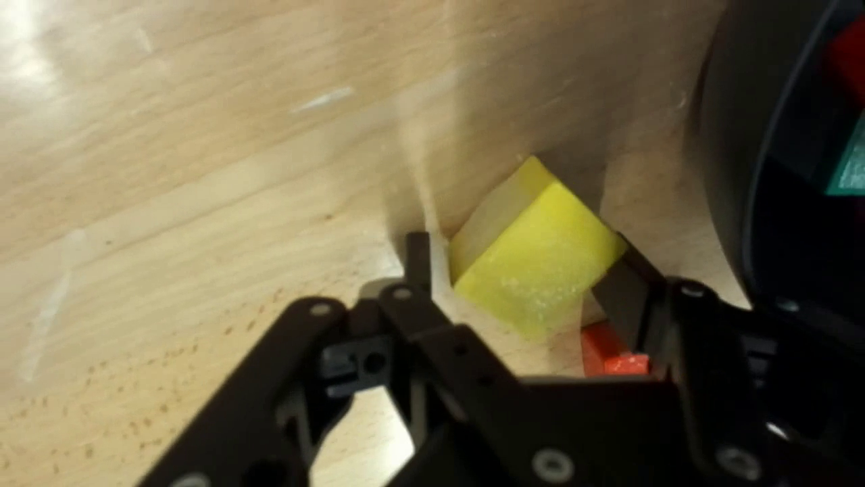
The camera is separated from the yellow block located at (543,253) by 135 mm.
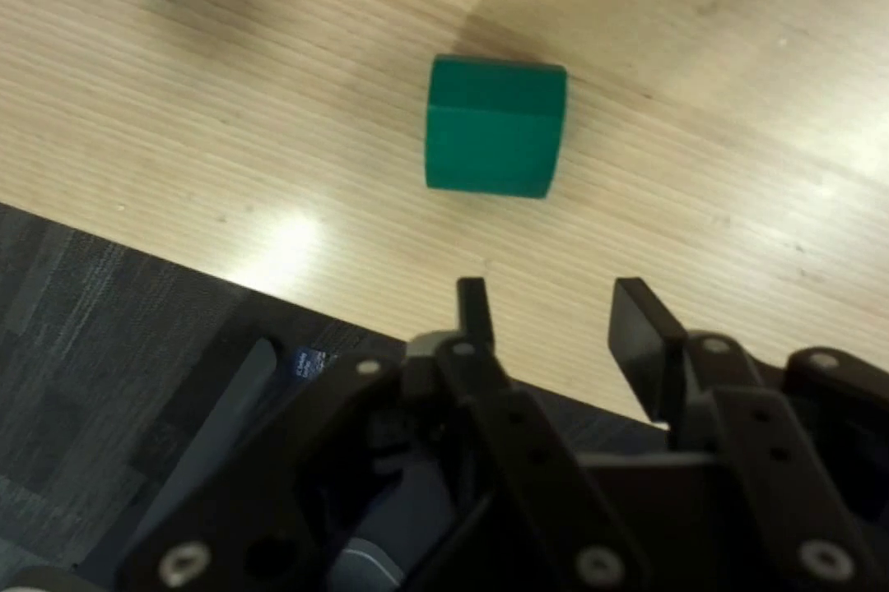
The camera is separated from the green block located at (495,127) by 162 mm.
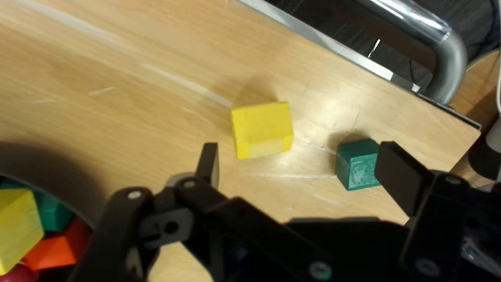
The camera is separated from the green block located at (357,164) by 233 mm.
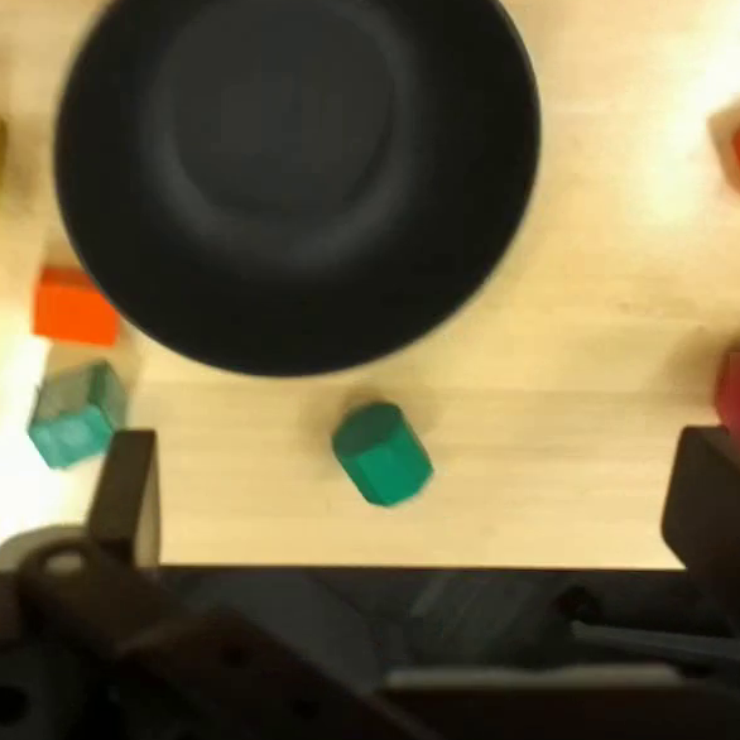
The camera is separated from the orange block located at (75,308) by 402 mm.
